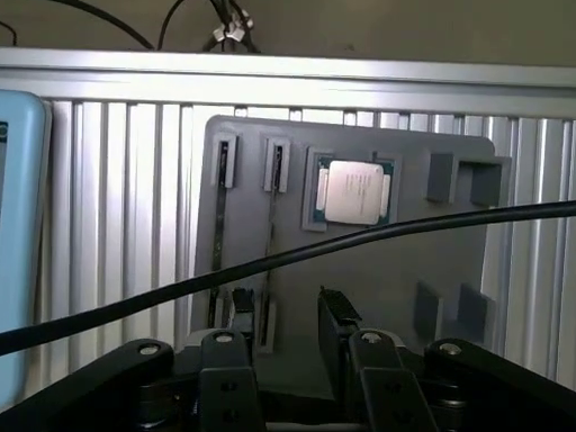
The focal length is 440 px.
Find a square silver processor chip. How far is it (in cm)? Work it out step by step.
Position in the image: (352, 196)
Edges: (319, 190), (388, 195)
Apparent size = sqrt((388 - 319)^2 + (195 - 190)^2) = 69 px
Physical size: about 4.8 cm
Depth = focal length * physical size / apparent size = 440 * 4.8 / 69 = 30.6 cm
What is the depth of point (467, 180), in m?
0.317
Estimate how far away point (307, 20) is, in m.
1.166
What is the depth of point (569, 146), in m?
0.325
